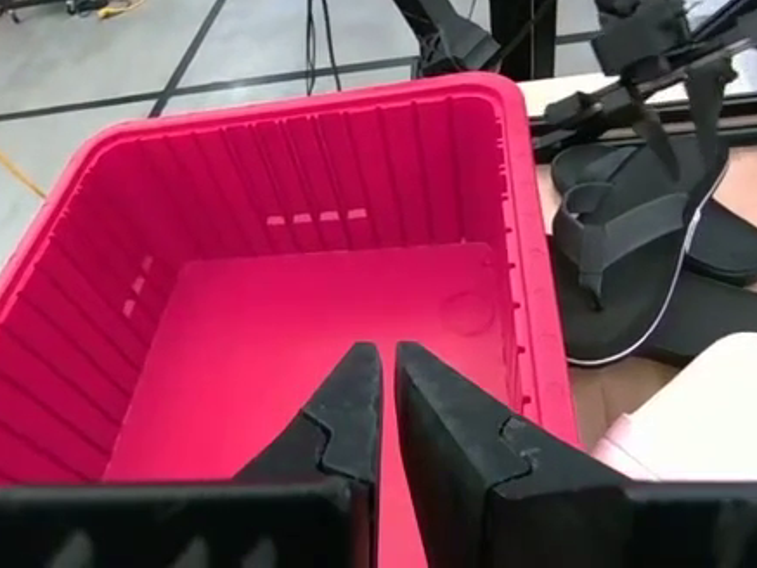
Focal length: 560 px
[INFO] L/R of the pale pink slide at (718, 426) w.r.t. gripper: right
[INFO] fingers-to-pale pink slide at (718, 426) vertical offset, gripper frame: down 0.20 meters
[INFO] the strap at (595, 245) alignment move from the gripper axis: right 0.20 meters, then down 0.09 meters
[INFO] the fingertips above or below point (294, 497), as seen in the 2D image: above
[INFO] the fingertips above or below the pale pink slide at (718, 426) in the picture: above
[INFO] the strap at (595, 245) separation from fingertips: 0.40 meters
